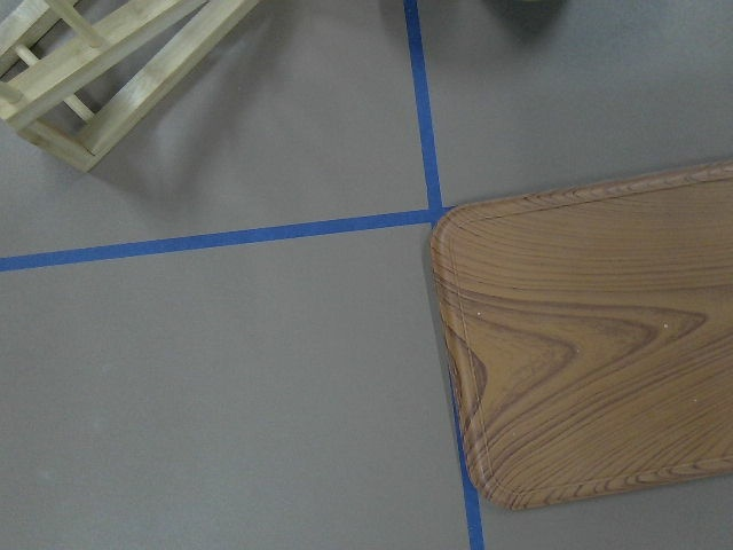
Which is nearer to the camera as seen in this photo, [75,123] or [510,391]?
[510,391]

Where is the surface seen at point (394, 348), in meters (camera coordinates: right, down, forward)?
(0.020, 0.051, 0.387)

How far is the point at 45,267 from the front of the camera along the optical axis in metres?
0.395

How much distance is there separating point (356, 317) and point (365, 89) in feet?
0.560

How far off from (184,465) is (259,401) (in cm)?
7.0

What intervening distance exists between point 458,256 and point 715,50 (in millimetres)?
250

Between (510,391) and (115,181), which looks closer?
(510,391)

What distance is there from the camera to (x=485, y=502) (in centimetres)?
37.8

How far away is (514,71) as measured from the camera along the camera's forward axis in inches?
15.71

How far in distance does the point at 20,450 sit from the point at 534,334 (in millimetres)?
380

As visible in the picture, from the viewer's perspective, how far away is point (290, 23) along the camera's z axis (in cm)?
40.4

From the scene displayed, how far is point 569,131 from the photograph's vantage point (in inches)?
15.54

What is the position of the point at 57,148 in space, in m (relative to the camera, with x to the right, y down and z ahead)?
(-0.203, -0.085, 0.350)

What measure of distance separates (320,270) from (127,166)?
164mm

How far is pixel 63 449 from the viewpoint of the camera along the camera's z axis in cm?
38.6

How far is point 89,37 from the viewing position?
1.012 feet

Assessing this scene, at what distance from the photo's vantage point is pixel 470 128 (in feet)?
1.301

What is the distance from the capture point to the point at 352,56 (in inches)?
15.82

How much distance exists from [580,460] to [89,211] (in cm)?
39.6

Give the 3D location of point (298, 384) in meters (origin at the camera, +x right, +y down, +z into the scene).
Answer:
(-0.050, 0.077, 0.386)
